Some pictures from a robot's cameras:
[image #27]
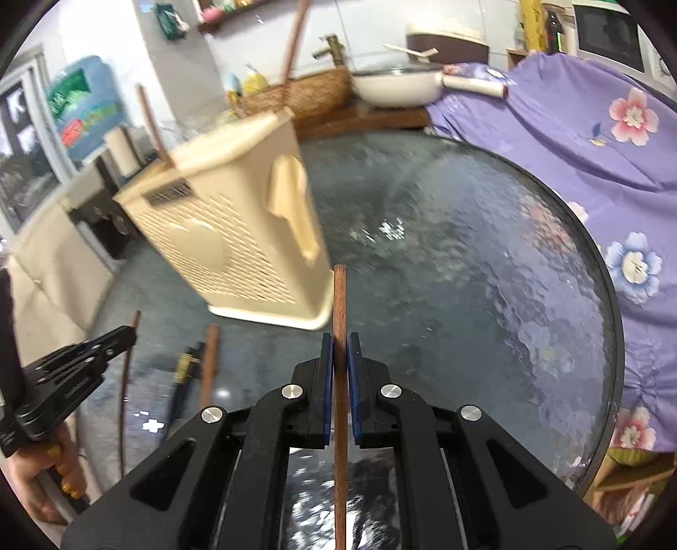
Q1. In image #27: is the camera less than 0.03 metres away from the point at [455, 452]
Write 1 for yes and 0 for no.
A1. 0

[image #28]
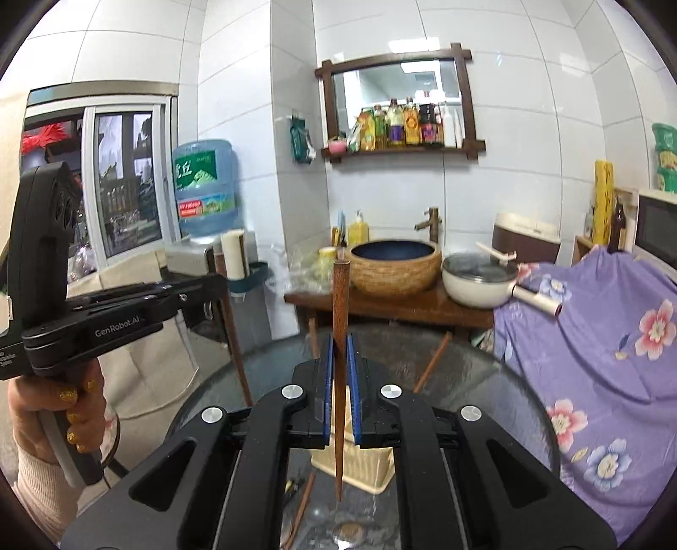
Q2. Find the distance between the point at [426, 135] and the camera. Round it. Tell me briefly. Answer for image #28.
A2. Close to 0.93 metres.

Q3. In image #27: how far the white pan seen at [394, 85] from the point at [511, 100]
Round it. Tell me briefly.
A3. Roughly 0.31 metres.

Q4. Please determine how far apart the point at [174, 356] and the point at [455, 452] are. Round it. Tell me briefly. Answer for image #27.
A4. roughly 0.27 metres

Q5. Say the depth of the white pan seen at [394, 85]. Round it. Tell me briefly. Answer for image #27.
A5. 0.54 metres from the camera.

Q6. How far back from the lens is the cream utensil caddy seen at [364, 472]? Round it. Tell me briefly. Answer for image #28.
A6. Looks like 0.28 metres.

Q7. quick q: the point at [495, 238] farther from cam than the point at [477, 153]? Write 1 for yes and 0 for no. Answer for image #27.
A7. 0

